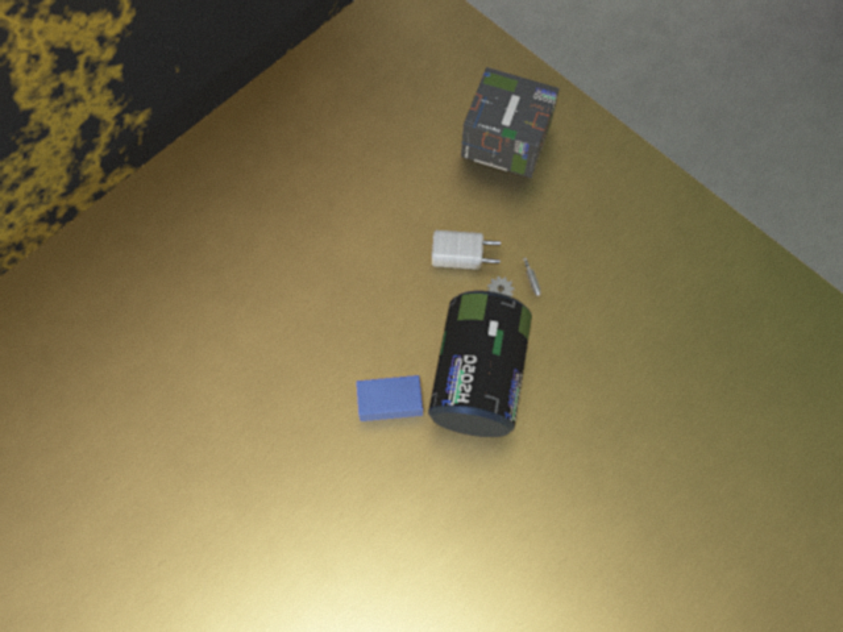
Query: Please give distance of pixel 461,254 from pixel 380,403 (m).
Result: 0.161 metres
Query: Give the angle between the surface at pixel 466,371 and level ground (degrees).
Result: 17°
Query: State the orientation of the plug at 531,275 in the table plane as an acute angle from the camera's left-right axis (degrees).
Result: 73°
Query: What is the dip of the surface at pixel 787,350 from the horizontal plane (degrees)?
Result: 0°
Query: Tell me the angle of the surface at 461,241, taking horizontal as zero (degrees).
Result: 1°
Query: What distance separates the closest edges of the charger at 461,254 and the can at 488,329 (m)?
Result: 0.047 metres
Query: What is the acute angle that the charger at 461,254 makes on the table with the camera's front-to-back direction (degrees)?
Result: 86°
